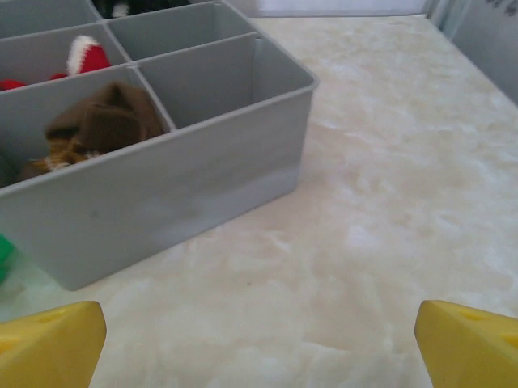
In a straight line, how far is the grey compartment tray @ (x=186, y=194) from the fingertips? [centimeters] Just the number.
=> 8.6
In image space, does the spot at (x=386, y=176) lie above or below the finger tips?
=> above
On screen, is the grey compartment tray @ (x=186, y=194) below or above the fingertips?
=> above
